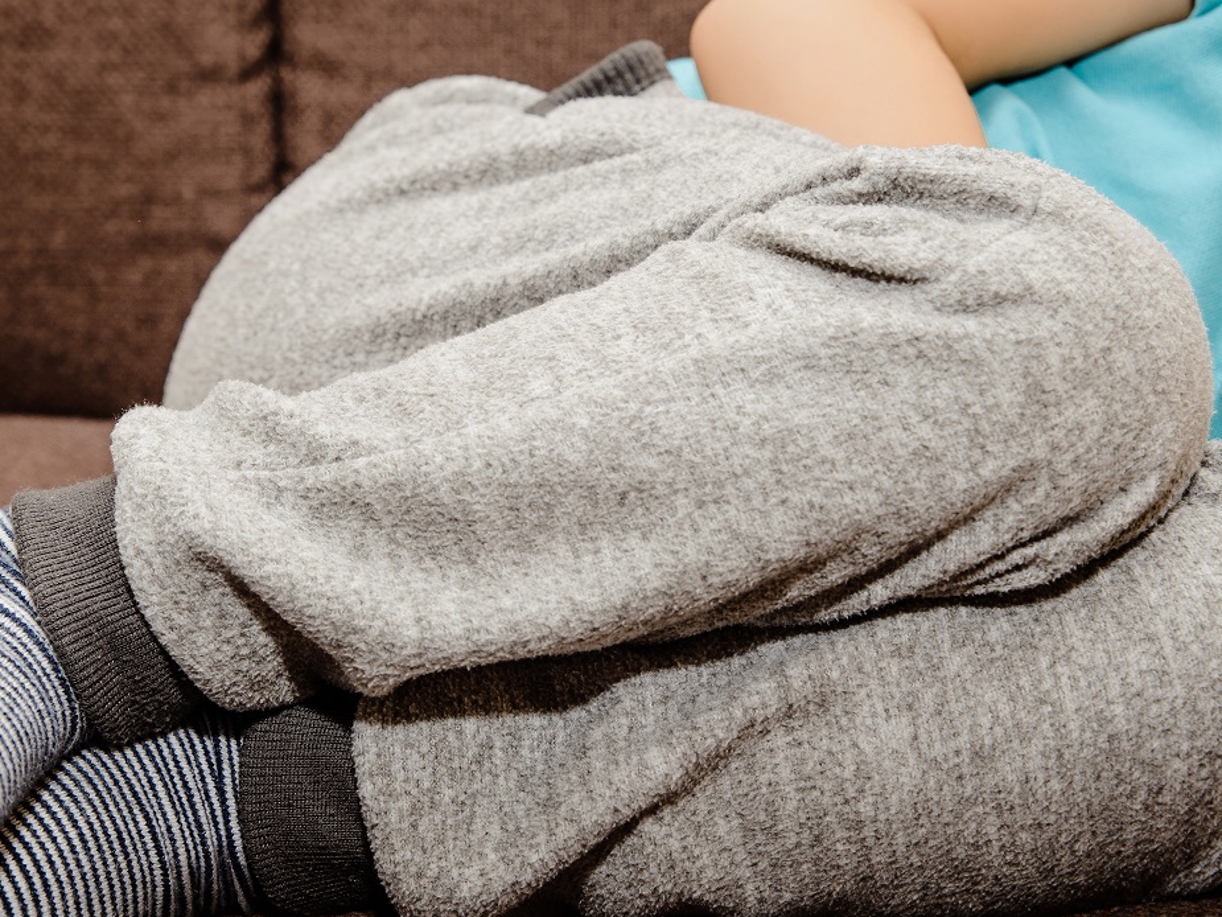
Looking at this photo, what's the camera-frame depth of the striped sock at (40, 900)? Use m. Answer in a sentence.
From the viewpoint of this photo, the striped sock at (40, 900) is 0.311 m away.
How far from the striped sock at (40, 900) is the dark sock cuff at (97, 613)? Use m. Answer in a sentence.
The distance separating the dark sock cuff at (97, 613) and the striped sock at (40, 900) is roughly 0.057 m.
